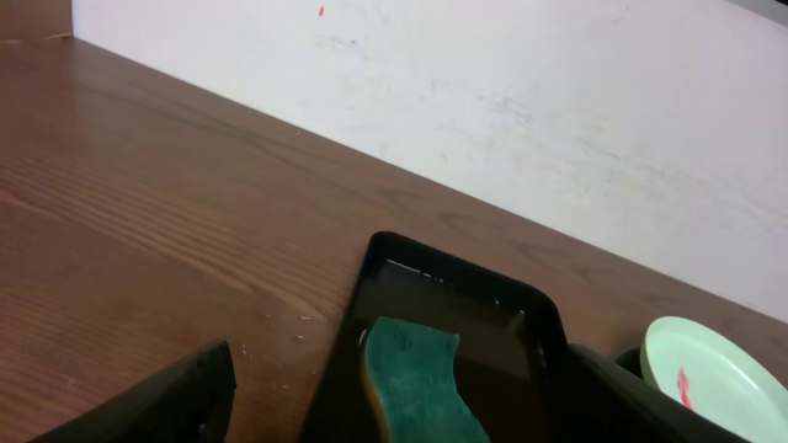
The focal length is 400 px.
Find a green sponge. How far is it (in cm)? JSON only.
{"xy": [422, 412], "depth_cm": 24.5}
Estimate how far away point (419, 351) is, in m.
0.28
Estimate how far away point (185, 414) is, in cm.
7.5
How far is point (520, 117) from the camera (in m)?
0.56
